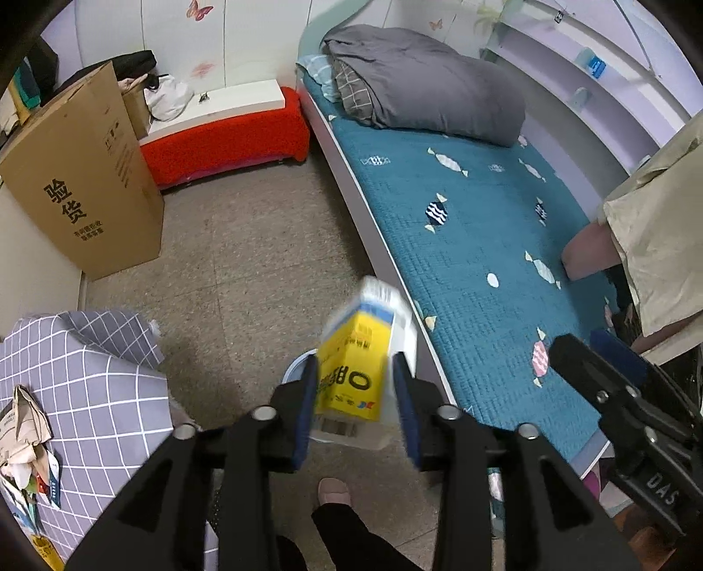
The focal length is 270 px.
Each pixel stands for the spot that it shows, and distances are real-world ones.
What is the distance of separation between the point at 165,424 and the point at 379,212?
0.662 metres

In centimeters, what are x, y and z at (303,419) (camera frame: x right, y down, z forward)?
(-1.6, 4.1, 8.0)

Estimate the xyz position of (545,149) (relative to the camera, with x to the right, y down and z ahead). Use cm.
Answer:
(108.4, -81.4, 108.1)

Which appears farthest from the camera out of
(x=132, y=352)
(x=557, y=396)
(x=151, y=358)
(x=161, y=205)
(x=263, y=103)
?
(x=161, y=205)

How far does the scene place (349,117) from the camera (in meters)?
0.853

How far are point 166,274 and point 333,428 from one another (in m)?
1.133

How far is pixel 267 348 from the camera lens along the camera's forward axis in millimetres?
903

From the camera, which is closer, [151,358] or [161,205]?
[151,358]

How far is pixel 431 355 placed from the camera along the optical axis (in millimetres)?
581

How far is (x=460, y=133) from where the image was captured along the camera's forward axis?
92.5 centimetres

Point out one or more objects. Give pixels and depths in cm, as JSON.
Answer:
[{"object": "yellow-and-white box", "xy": [356, 365], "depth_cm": 12.5}]

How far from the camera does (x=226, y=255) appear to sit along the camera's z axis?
3.337 feet

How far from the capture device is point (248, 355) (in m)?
0.881

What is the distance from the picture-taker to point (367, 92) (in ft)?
2.368

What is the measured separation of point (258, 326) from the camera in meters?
0.930

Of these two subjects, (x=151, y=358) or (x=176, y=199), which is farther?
(x=176, y=199)

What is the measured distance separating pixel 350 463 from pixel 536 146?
1814 millimetres

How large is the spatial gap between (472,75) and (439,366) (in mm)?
1076
